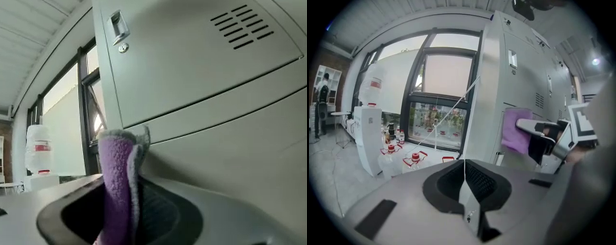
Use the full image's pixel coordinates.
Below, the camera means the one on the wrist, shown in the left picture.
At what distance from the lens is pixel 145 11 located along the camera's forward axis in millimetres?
184

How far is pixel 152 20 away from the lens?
0.175 m

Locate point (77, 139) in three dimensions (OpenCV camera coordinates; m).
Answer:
(-0.950, 0.233, 1.346)

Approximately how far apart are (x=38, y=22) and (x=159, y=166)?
2324mm

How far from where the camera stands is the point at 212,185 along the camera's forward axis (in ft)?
0.408

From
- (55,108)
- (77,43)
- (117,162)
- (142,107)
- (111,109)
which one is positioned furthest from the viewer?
(55,108)

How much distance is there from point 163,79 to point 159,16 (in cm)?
12.2

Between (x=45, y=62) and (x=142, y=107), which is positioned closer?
(x=142, y=107)

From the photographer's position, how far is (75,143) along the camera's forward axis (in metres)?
1.357

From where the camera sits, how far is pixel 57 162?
5.014 ft

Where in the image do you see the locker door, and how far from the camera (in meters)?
[218,48], 0.135 meters

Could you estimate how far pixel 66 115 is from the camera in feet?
4.974

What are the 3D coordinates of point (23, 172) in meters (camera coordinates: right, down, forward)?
(-3.019, 1.338, 1.812)

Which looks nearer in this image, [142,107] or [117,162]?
[117,162]

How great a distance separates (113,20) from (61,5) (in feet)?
6.100

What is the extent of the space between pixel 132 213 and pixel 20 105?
13.246 ft

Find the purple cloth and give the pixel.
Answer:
(120,161)

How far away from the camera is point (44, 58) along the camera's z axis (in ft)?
4.499

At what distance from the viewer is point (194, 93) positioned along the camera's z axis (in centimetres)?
14.3
